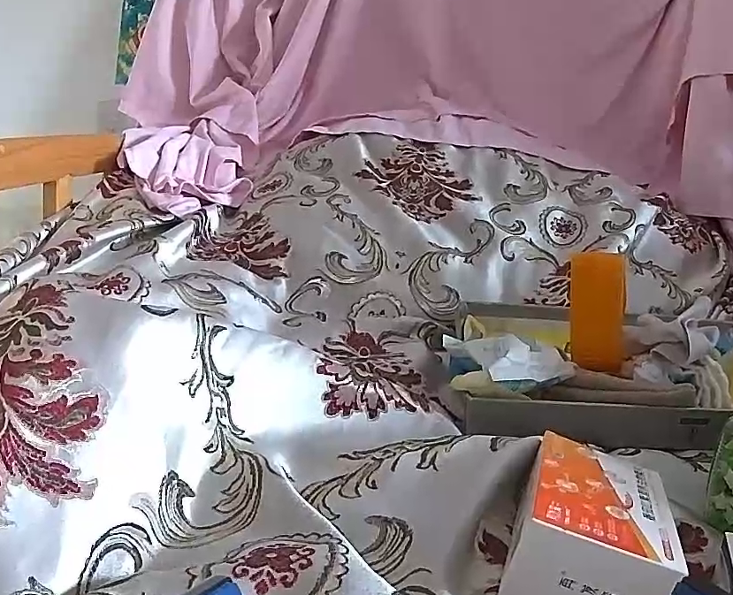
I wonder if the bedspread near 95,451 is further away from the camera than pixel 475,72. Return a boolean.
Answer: False
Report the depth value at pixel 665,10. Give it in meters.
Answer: 1.115
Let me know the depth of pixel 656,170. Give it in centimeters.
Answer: 107.7
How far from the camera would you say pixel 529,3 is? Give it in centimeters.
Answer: 114.6
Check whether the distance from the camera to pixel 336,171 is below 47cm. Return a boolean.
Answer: False
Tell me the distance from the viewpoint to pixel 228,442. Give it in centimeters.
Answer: 37.8
